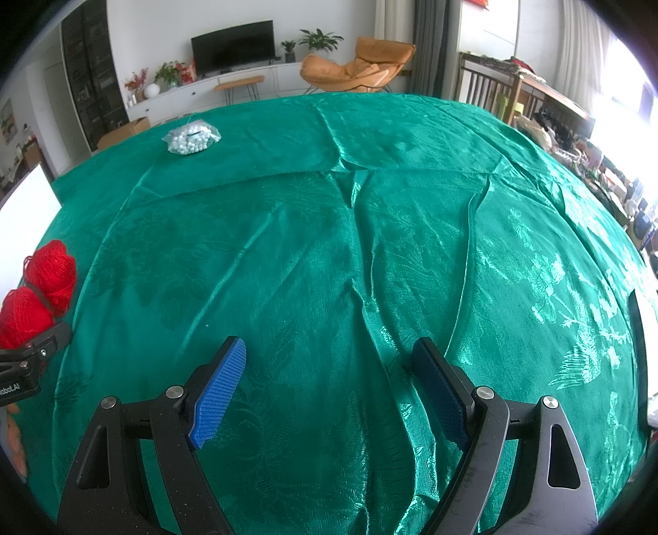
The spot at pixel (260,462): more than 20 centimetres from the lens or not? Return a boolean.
false
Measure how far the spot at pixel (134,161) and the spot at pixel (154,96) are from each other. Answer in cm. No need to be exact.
281
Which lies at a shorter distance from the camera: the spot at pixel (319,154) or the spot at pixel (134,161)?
spot at pixel (319,154)
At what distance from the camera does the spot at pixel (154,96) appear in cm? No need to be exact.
180
